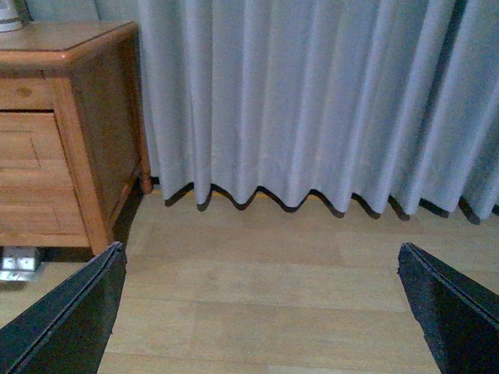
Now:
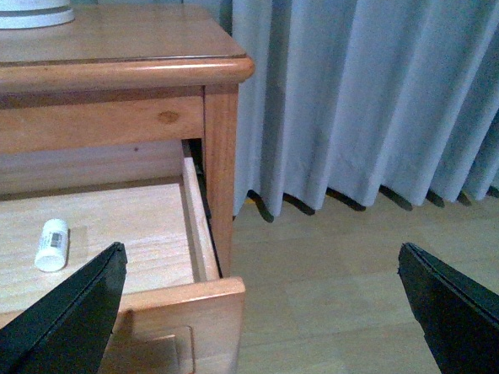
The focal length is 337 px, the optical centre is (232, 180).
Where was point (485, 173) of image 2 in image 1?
out of view
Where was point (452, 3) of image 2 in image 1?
out of view
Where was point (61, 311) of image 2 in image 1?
on the gripper
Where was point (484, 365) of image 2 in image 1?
on the gripper
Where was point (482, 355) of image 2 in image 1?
on the gripper
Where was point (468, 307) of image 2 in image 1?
on the gripper
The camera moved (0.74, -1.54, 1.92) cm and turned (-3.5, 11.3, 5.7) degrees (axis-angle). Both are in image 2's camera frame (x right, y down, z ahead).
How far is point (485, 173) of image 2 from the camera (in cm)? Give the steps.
Same point in image 1: out of view, so can't triangulate
Depth: about 92.1 cm
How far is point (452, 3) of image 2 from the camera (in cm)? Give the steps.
Same point in image 1: out of view, so can't triangulate
Depth: about 69.8 cm
